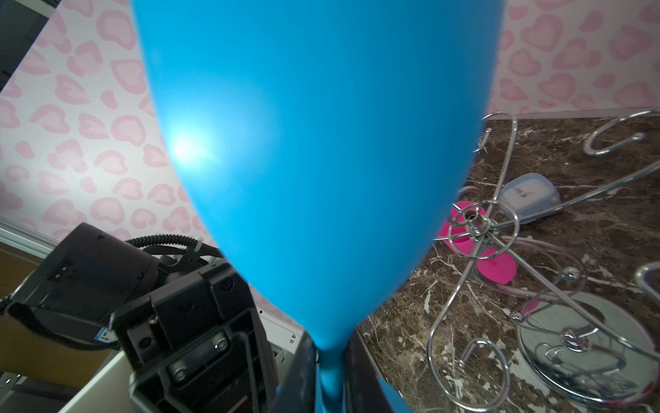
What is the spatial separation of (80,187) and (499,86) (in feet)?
3.693

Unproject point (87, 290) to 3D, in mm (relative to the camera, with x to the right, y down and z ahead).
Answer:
(-165, 53, 159)

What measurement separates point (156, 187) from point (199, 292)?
0.623 meters

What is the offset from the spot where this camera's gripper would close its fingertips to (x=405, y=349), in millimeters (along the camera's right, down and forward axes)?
(178, 253, 434)

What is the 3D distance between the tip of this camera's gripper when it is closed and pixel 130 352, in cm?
11.5

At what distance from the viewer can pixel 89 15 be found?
1.632ft

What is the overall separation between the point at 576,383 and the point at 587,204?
29.0cm

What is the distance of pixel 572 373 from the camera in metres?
0.321

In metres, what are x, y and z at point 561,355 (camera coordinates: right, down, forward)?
(0.342, 0.202, 0.337)

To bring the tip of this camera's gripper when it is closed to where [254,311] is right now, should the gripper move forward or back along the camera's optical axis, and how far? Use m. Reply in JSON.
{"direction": "forward", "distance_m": 0.052}

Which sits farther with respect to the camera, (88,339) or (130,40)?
(130,40)

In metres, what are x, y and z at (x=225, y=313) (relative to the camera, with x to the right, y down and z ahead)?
(-0.063, 0.061, 0.143)

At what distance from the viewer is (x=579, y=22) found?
426 millimetres

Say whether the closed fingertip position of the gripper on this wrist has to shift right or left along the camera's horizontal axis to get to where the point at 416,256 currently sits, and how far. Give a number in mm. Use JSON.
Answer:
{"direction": "right", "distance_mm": 28}

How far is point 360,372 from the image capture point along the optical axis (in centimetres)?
6.9

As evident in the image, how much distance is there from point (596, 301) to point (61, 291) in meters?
0.609

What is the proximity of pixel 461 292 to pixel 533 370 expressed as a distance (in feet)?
0.545

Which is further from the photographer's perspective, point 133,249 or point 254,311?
point 133,249

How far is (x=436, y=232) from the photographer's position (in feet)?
0.229

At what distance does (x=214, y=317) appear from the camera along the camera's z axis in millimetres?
145

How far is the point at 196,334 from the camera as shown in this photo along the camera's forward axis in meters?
0.139

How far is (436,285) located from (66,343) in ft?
1.977

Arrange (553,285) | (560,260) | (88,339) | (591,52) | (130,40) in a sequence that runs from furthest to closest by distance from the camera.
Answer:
(130,40) → (591,52) → (560,260) → (553,285) → (88,339)

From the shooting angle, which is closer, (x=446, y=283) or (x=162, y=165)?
(x=446, y=283)

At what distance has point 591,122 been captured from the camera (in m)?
0.495

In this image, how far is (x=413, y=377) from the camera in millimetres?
484

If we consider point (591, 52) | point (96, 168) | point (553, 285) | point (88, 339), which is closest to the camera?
point (88, 339)
